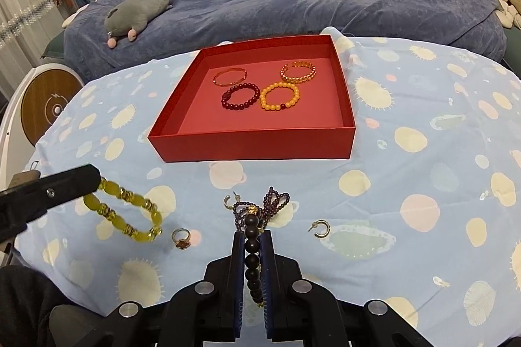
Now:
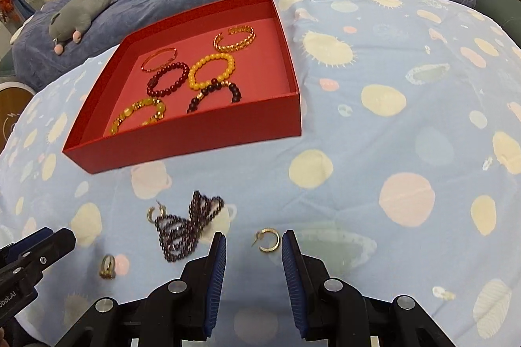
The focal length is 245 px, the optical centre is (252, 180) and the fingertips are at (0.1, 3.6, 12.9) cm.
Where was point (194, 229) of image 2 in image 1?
[265, 215]
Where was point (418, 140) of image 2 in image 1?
[432, 172]
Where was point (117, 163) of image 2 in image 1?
[195, 157]
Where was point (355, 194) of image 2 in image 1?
[384, 204]
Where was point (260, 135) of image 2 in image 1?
[319, 154]
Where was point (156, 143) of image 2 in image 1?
[235, 146]
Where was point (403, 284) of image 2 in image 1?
[412, 270]
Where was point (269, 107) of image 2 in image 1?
[328, 134]
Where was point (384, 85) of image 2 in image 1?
[412, 128]
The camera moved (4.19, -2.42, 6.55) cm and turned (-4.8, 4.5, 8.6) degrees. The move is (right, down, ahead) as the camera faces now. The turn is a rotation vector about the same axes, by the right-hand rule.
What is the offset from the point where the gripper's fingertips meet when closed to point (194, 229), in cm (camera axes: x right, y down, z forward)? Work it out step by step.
In image 1: (265, 215)
Lens distortion: small
Corrected for the turn = (265, 215) rotated by (4.8, -4.5, -8.6) degrees = (249, 193)
Shift in x = 249 − 194 = 55 px
Pixels from centre = 249 − 252 = -3 px
Depth = (focal length × move right − pixels from centre × move ahead) ÷ shift = (245 × 4.19 − (-3) × 6.55) ÷ 55 = (1026.55 − (-19.65)) ÷ 55 = 1046.2 ÷ 55 = 19.0 cm
Right of the camera ≈ -4.7 cm
Down from the camera ≈ 3.9 cm
From the fingertips = (right, down, depth) − fingertips = (-4.7, 3.9, 19.0) − (0.1, 3.6, 12.9) = (-4.8, 0.3, 6.1) cm
Would closing now pinch that exact spot? no
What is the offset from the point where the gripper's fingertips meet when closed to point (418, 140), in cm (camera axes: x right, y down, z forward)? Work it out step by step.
In image 1: (432, 172)
Lens distortion: too large to triangulate
Estimated depth ≈ 17.5 cm
Right of the camera ≈ 14.4 cm
Down from the camera ≈ -3.4 cm
From the fingertips = (right, down, depth) − fingertips = (14.4, -3.4, 17.5) − (0.1, 3.6, 12.9) = (14.3, -7.0, 4.6) cm
Would closing now pinch that exact spot? no
